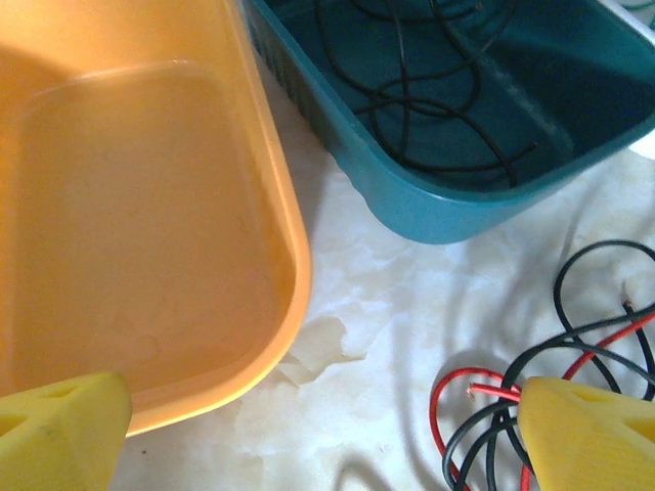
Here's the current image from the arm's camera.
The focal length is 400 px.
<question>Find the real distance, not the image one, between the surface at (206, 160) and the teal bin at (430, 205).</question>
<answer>approx 14.0 centimeters</answer>
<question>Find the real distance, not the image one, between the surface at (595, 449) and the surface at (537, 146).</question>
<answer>approx 22.3 centimeters</answer>
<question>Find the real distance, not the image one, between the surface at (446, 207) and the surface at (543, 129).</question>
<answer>approx 14.1 centimeters</answer>
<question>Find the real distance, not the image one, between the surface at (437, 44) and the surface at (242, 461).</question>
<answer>approx 29.1 centimeters</answer>
